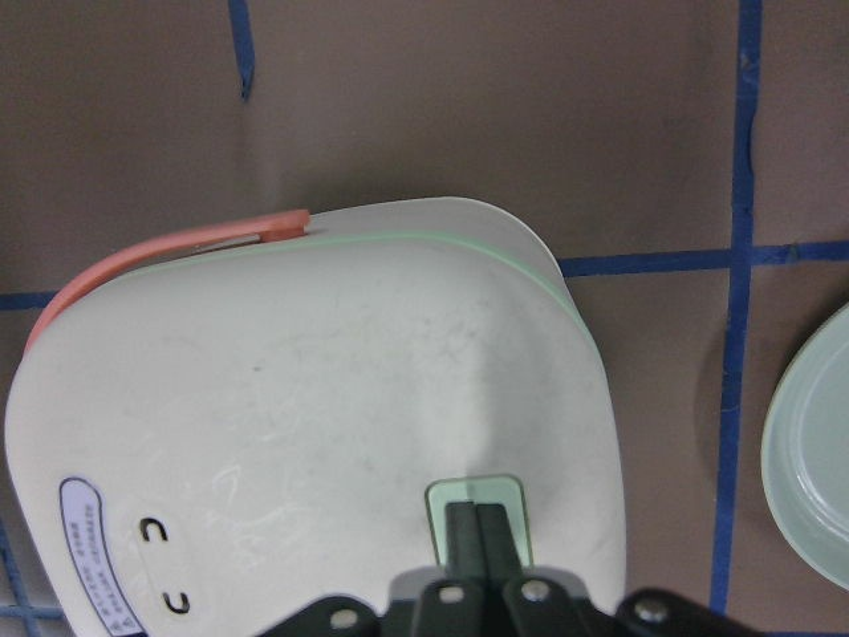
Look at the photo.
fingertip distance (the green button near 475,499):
1.2 centimeters
